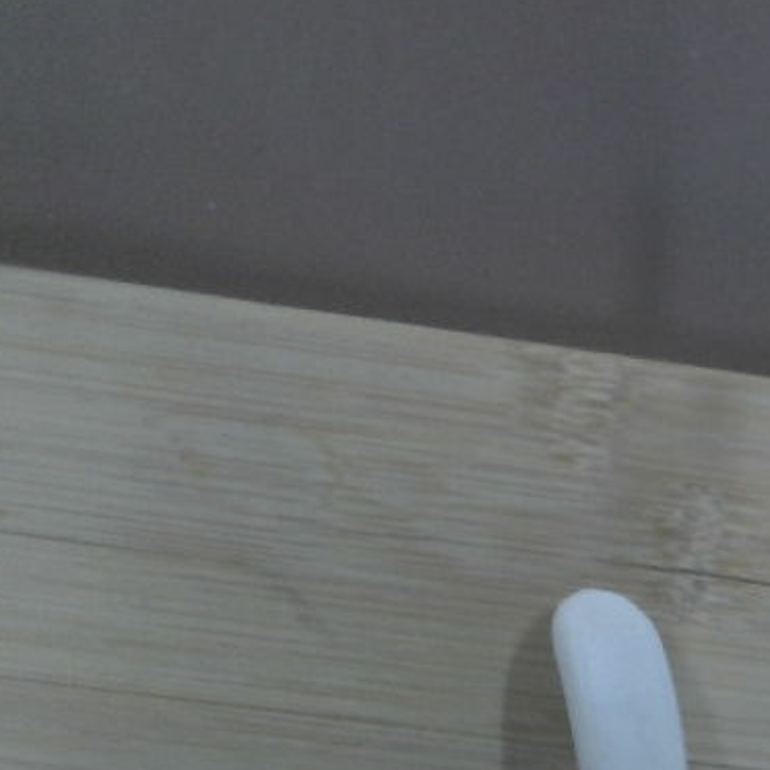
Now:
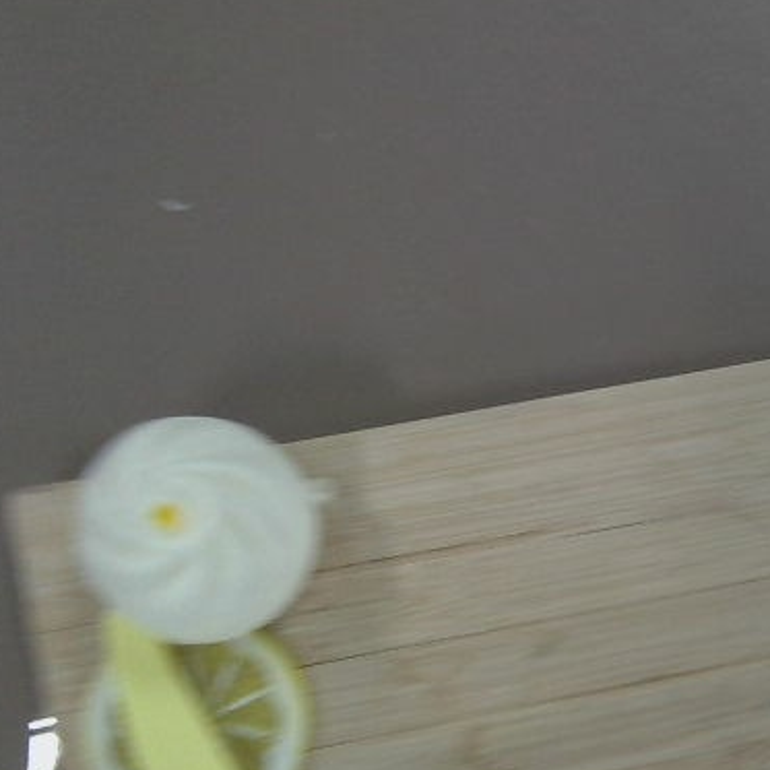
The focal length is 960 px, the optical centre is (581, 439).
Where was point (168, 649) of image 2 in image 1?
out of view
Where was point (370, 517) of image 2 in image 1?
out of view
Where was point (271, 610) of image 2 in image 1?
out of view
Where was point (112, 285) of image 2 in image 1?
out of view
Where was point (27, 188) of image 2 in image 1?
out of view
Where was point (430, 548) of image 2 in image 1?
out of view
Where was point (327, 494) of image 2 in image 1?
out of view
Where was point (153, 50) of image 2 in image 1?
out of view
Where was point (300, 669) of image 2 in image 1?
out of view
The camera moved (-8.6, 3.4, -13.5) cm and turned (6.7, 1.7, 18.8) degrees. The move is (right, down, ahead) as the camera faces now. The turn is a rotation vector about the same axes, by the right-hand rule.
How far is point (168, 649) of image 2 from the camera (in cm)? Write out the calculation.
Same point in image 1: out of view, so can't triangulate
Depth by eye ≈ 26.0 cm
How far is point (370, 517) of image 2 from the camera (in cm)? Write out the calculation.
Same point in image 1: out of view, so can't triangulate
Depth by eye ≈ 27.6 cm
